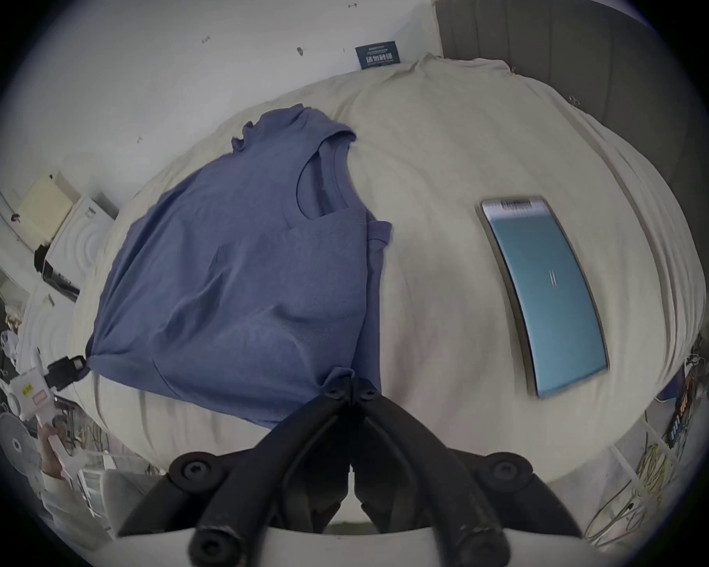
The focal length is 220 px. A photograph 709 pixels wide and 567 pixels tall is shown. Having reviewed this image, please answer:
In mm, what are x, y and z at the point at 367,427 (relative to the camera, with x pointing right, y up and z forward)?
(5, -55, 73)

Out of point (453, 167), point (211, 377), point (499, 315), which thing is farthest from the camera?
point (453, 167)

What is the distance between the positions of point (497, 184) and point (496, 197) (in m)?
0.020

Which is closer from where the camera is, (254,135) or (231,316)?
(231,316)

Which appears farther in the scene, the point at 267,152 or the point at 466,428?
the point at 267,152

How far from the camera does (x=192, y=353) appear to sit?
0.160 metres

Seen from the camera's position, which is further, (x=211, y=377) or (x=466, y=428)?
(x=211, y=377)

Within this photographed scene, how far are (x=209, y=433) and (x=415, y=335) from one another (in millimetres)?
193

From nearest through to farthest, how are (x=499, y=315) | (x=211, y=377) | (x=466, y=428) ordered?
(x=466, y=428), (x=499, y=315), (x=211, y=377)

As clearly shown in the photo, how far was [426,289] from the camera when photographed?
0.491ft

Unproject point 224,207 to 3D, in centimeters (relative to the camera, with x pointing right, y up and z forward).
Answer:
(-17.7, 10.3, 25.7)

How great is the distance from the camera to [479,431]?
100 mm

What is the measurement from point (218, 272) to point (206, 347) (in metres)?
0.077

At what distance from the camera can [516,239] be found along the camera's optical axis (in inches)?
5.49

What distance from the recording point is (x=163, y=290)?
0.716 ft

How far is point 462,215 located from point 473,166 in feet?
0.246

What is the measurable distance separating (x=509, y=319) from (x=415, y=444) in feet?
0.366

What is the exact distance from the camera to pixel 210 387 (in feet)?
0.480

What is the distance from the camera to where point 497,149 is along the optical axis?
0.624ft

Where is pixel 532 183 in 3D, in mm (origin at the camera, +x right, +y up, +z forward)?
(178, 99, 160)

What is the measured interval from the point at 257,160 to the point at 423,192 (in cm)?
25.1

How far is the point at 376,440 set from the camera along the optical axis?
0.068 meters

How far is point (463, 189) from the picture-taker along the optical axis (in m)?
0.179
